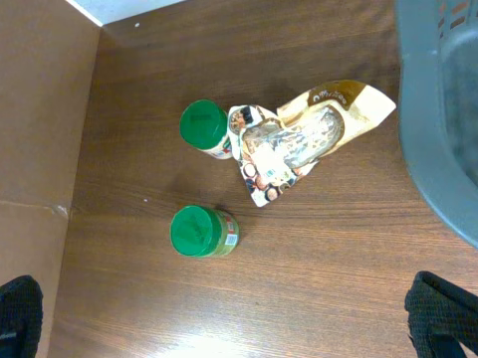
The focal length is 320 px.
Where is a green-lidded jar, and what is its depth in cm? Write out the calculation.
Position in the image: (204, 228)
Edge pixels: (170, 231), (238, 231)
Size in pixels = 238 - 170 = 68 px
True size ≈ 9.4 cm
Depth = focal length * true size / size in pixels = 320 * 9.4 / 68 = 44.2 cm
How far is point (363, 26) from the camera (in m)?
0.459
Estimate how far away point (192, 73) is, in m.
0.579
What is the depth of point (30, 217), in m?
0.571
